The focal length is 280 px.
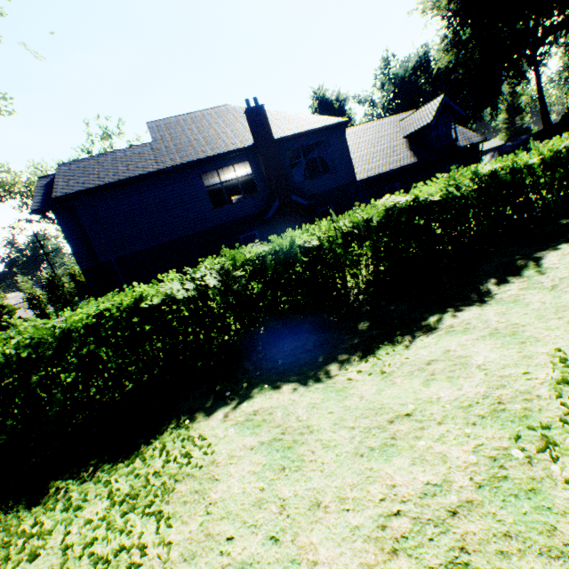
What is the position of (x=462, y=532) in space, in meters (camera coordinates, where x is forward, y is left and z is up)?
(2.41, -1.51, -2.10)

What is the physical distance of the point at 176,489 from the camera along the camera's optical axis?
141 inches

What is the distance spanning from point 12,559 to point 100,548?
120 cm

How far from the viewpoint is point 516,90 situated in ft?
240

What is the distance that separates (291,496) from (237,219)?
47.6ft

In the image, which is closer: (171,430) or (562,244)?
(171,430)

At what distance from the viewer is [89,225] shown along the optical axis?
1405 centimetres

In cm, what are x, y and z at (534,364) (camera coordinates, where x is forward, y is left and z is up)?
(377, -332, -107)

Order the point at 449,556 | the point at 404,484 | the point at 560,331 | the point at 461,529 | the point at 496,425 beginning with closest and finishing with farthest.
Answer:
1. the point at 449,556
2. the point at 461,529
3. the point at 404,484
4. the point at 496,425
5. the point at 560,331

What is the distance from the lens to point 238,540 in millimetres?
2740

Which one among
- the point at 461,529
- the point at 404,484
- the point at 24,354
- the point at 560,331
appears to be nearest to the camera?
the point at 461,529

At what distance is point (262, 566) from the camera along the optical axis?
2.48 meters

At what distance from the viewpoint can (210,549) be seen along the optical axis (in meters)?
2.74

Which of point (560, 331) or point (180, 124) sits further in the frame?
point (180, 124)

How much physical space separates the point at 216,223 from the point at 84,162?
25.9ft

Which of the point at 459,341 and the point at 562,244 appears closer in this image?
the point at 459,341

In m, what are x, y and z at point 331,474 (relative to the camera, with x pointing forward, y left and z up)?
(3.22, -0.53, -2.15)

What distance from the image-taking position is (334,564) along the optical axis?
2422 millimetres

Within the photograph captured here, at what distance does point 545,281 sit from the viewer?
595 centimetres

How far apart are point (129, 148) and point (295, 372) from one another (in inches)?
668

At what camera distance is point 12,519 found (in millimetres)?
4074

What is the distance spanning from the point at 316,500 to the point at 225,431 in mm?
1852

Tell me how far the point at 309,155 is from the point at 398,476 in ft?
73.3
